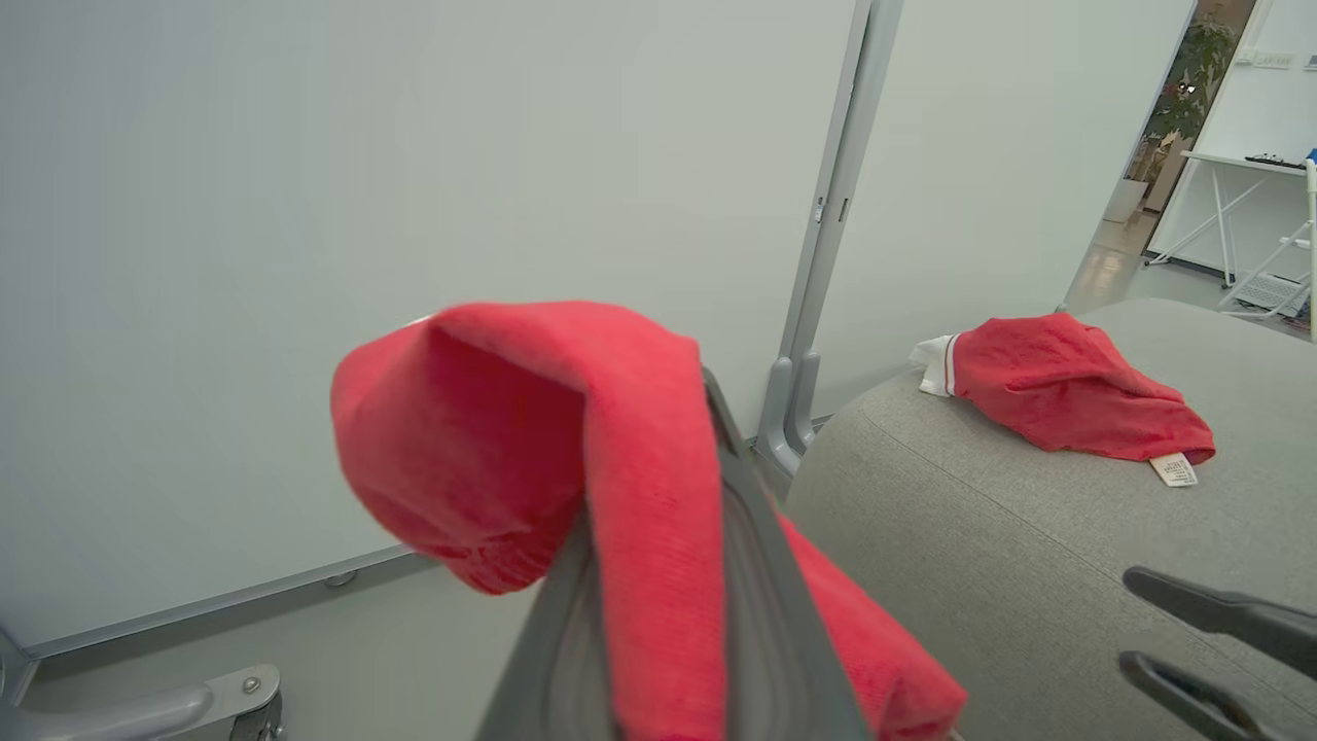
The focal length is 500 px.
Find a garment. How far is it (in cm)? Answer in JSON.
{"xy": [1040, 368], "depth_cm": 43.2}
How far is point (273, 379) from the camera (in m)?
0.468
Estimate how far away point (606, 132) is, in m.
0.523
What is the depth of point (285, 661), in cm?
54.4
